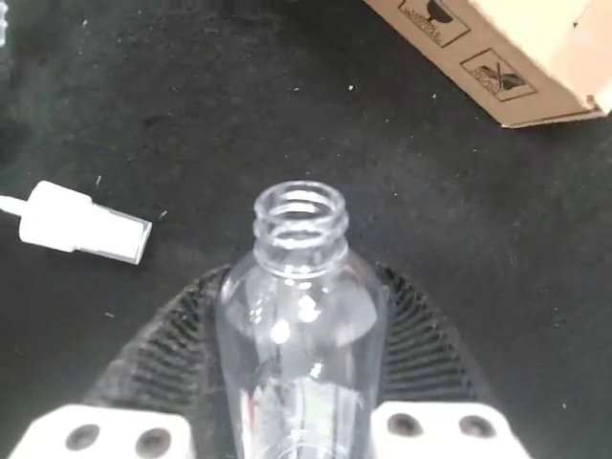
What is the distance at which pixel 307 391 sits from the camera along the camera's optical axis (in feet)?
0.33

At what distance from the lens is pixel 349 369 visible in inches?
4.02

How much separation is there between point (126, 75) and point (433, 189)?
0.442 ft

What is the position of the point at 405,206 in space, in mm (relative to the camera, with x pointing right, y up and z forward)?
(46, 8, 188)

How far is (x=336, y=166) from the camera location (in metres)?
0.18

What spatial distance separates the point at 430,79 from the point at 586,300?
0.12m

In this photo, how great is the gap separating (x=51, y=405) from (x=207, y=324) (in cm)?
12.1

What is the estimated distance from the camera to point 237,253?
18.2 cm

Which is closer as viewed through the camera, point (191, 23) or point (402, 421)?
point (402, 421)

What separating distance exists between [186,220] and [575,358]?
189 mm

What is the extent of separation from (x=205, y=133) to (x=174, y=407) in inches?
4.69

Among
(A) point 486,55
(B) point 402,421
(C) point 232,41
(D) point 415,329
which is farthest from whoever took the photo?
(C) point 232,41

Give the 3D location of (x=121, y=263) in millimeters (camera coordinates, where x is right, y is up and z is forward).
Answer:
(-73, -15, 177)

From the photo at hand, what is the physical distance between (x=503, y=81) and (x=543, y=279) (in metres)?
0.10

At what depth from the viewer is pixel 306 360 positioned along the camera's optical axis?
100 mm

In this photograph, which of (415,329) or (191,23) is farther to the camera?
(191,23)

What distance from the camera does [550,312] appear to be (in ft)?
0.66

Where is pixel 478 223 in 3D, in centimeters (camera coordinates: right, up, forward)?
(7.9, 0.1, 19.2)

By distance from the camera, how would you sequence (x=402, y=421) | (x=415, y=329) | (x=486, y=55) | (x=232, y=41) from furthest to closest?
(x=232, y=41) → (x=486, y=55) → (x=415, y=329) → (x=402, y=421)

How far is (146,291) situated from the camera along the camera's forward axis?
7.05 inches

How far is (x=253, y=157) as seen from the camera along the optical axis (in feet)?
0.59

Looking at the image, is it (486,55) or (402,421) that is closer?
(402,421)

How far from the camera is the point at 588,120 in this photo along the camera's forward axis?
0.19m
